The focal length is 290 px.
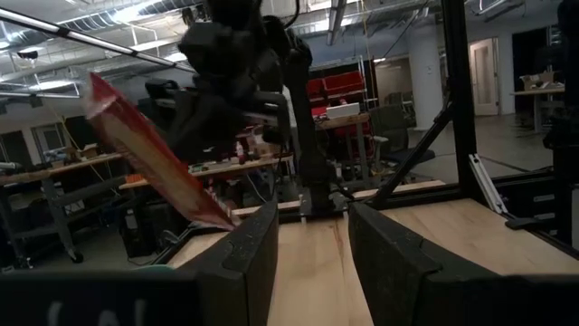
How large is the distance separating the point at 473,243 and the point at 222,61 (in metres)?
0.51

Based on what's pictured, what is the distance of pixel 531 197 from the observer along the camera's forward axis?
67.8 centimetres

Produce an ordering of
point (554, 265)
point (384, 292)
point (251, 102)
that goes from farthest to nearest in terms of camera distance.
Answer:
1. point (554, 265)
2. point (251, 102)
3. point (384, 292)

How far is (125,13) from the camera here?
3.49 meters

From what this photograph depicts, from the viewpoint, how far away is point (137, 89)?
488.8 cm

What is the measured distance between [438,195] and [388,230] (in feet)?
2.42

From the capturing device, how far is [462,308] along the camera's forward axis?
0.157ft

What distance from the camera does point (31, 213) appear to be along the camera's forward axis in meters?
3.33

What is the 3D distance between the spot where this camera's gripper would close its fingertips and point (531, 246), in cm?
53.6

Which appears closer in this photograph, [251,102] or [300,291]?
[251,102]

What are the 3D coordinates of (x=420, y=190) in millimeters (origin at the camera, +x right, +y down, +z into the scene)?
(345, 67, 784)

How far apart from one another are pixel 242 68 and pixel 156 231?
2993 mm

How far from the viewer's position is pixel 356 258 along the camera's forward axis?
0.310ft

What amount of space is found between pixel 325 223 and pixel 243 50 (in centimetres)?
52.8

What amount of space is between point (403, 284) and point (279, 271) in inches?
20.26

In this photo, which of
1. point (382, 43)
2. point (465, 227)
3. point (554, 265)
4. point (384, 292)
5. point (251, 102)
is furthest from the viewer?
point (382, 43)

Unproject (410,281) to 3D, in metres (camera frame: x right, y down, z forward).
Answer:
(0.026, 0.025, 0.064)

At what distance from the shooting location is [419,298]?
60mm

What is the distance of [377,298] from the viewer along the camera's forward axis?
0.264 ft

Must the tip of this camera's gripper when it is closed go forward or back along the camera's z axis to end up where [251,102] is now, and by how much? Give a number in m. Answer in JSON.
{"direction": "forward", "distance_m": 0.211}

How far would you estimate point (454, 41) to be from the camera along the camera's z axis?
65.7 centimetres

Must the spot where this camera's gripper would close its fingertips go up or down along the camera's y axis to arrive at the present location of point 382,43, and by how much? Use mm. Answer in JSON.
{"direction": "up", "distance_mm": 2018}

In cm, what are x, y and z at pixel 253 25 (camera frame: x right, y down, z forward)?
(-4.4, -16.4, 34.2)

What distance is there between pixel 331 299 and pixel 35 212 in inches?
164.83

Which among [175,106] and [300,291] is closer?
[175,106]

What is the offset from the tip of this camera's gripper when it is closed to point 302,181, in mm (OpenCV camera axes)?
(17, 21, 626)

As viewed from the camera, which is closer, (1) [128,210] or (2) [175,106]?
(2) [175,106]
